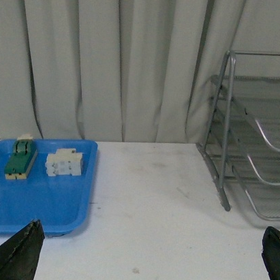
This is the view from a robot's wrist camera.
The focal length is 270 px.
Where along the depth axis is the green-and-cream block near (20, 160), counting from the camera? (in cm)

60.8 cm.

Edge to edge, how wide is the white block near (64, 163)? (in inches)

3.1 in.

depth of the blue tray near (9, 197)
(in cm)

54.8 cm.

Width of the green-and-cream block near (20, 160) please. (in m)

0.055 m.

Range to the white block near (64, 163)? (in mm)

596 mm.

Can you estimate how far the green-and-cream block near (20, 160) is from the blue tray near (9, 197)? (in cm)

9.6 cm.

